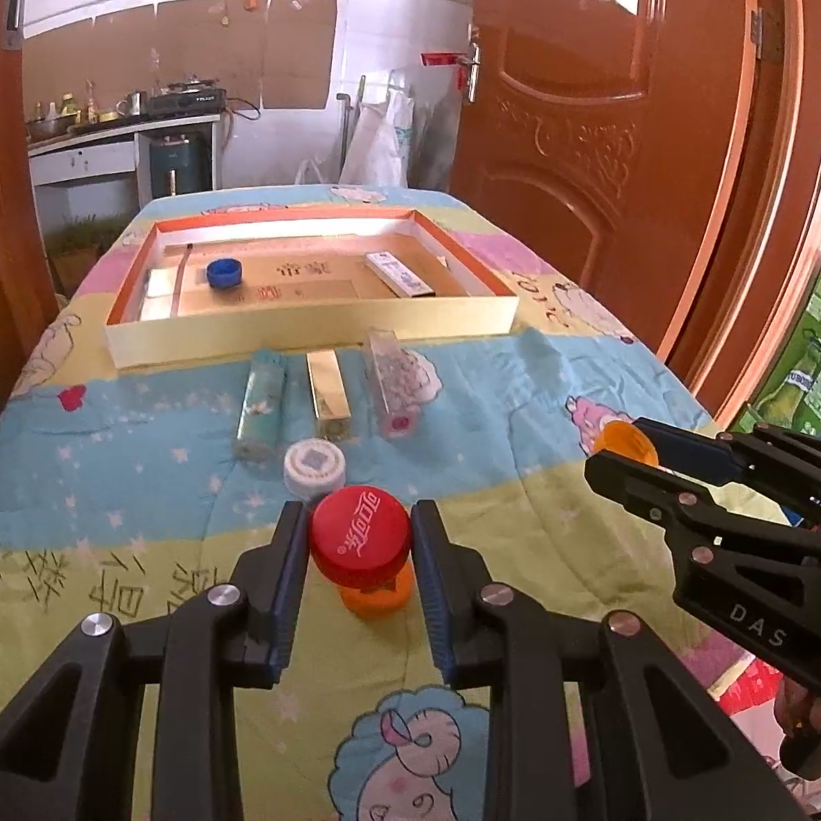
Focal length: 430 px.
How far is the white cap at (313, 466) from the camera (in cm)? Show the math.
True size ≈ 3.0 cm
Endpoints: (283, 478), (344, 456)
Size in the image = √((344 − 283)² + (478 − 456)²) = 65 px
Depth = focal length × true size / size in the image = 430 × 3.0 / 65 = 19.8 cm
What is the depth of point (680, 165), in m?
0.443
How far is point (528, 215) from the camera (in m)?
0.850
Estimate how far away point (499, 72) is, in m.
0.791
